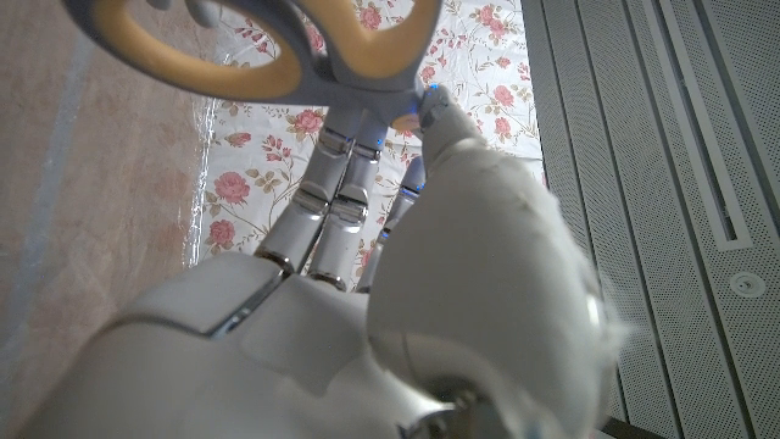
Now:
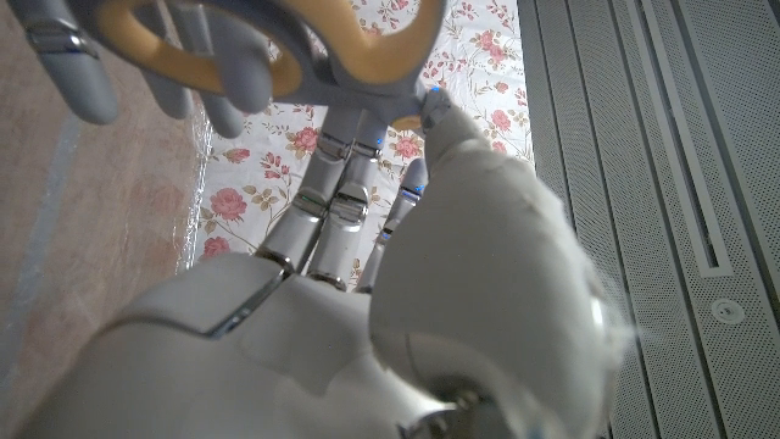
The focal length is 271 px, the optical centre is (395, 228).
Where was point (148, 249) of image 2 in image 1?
[153, 229]
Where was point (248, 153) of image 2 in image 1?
[249, 136]
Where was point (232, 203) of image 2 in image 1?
[235, 186]
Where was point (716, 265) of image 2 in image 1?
[734, 237]
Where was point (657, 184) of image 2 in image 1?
[670, 158]
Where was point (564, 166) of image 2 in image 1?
[572, 146]
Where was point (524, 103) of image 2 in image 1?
[527, 77]
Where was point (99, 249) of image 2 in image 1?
[104, 224]
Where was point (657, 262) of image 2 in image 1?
[671, 239]
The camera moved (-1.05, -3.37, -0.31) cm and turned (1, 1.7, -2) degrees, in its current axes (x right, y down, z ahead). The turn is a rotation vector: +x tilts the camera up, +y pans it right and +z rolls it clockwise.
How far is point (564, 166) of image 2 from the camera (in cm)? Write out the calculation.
Match in image 1: (572, 146)
Lens distortion: small
Corrected for the turn = (572, 146) rotated by (-1, -1.7, 2) degrees = (563, 159)
Shift in y = 159 - 166 = -7 px, too small to triangulate
Depth by eye ≈ 151.5 cm
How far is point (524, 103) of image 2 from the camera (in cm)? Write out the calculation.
Match in image 1: (527, 77)
Lens distortion: small, but non-square pixels can throw off triangulation
Depth by eye ≈ 83.4 cm
